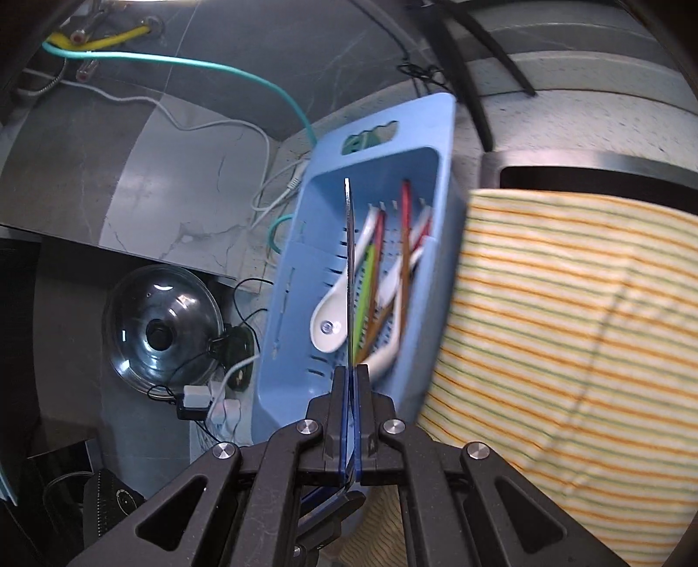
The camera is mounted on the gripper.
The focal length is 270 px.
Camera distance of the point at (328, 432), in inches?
3.2 inches
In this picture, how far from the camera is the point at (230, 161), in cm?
41.1 centimeters
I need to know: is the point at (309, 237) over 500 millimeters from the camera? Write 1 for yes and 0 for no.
0
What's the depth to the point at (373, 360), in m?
0.238 meters
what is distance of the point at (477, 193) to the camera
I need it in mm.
178 millimeters
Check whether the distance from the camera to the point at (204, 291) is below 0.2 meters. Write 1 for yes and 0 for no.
0
